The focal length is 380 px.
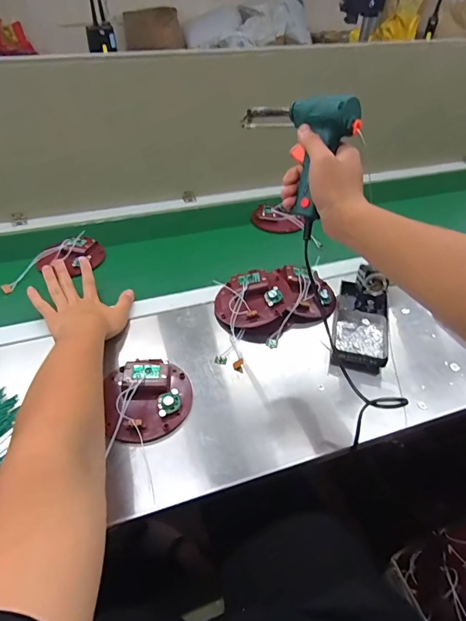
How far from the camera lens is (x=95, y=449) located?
0.330m

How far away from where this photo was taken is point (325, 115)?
0.444 m

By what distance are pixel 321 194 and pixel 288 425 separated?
0.441m

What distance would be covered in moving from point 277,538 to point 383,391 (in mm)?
258

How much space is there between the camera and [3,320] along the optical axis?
3.993 feet

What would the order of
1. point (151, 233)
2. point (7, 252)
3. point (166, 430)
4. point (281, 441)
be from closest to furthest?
point (166, 430) → point (281, 441) → point (151, 233) → point (7, 252)

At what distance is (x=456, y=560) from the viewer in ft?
2.253

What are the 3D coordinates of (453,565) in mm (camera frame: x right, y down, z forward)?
(382, 442, 679)

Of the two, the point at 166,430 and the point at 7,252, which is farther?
the point at 7,252

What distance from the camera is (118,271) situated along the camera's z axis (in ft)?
2.809

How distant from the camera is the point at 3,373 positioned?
531mm

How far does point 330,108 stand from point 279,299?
0.274m

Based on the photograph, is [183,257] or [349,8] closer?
[183,257]

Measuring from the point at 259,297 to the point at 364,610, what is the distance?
40.7 cm

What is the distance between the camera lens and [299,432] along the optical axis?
706mm

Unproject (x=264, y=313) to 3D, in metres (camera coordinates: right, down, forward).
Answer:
(0.048, 0.004, 0.595)

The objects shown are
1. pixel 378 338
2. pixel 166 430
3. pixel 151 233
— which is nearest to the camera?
pixel 166 430

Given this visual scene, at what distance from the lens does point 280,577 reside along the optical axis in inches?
20.58

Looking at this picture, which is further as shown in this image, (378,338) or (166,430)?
(378,338)

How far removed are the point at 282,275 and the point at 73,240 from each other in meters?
0.410

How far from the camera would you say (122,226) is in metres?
0.854

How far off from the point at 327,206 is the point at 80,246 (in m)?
0.503

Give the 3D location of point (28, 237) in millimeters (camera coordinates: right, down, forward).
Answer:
(-629, -225, 1162)
